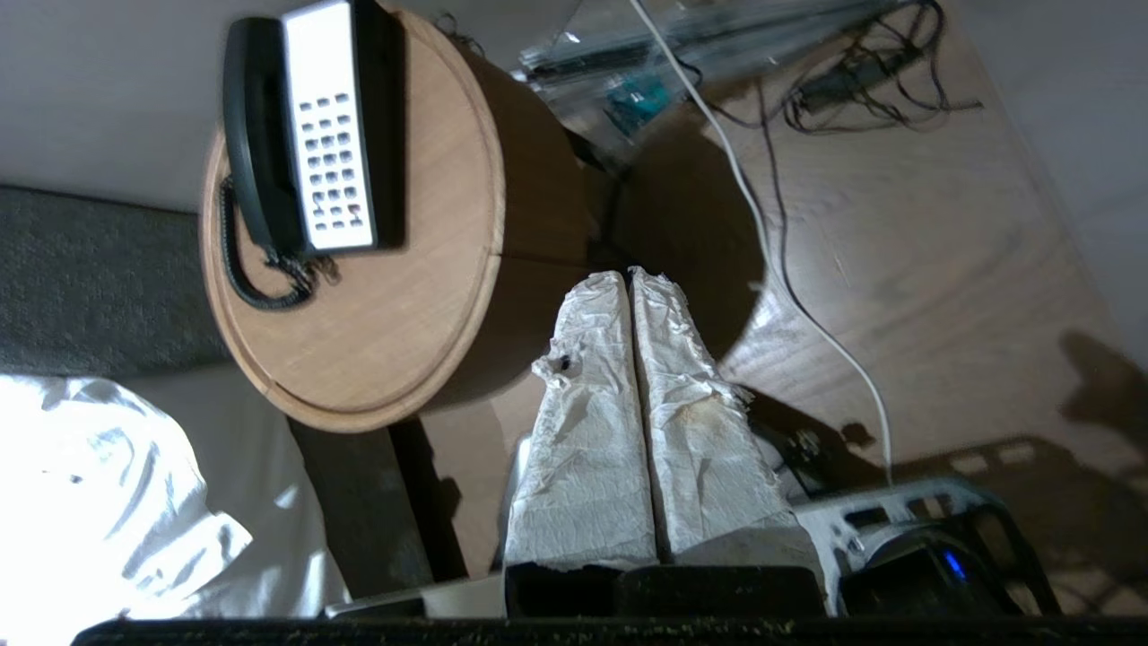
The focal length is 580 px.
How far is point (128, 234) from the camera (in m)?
0.870
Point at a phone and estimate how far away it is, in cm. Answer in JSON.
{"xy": [312, 61], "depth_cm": 48.5}
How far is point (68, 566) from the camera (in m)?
0.708
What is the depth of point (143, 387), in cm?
83.5
